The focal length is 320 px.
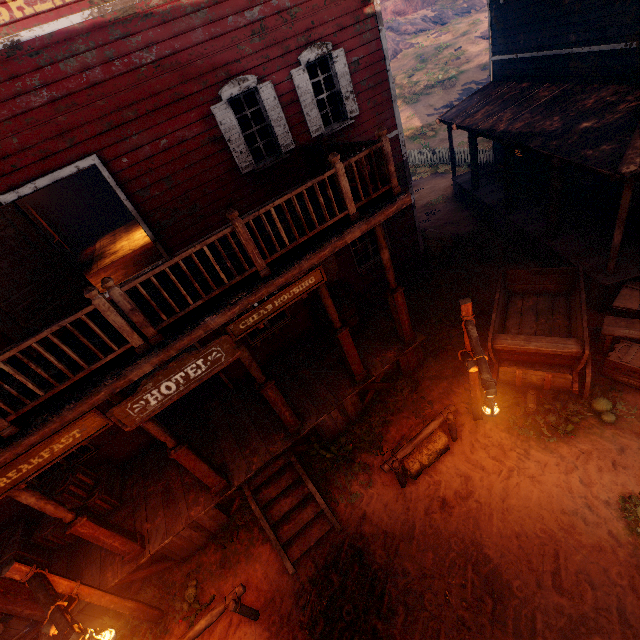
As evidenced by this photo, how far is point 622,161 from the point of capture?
5.97m

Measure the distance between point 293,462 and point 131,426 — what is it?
3436mm

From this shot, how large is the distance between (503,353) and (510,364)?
0.28 m

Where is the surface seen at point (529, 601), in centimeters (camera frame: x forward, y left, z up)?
(486, -318, -427)

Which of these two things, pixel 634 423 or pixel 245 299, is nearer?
pixel 245 299

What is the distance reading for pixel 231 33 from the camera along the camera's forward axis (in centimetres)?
631

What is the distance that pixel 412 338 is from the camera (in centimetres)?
833

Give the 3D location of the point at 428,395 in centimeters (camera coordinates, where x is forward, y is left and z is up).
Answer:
(810, -275, -191)

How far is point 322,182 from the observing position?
8.45 m

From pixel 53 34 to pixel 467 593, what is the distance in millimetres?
11219

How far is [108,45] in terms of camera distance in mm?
5531

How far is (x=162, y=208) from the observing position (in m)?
6.85

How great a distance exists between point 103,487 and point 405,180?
11.4 meters

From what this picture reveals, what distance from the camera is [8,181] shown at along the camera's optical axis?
218 inches

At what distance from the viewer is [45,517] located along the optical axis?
24.2ft

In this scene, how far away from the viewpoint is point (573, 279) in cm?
757

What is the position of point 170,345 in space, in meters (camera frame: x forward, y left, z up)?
(4.73, 2.21, -0.38)

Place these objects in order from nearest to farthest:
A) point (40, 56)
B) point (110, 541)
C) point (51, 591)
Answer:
point (51, 591) → point (40, 56) → point (110, 541)

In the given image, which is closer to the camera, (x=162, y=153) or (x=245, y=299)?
(x=245, y=299)

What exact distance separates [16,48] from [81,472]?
814 centimetres

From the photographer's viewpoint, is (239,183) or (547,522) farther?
(239,183)

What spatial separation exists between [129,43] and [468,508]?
10435 mm

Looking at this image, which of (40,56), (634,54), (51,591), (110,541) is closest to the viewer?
(51,591)
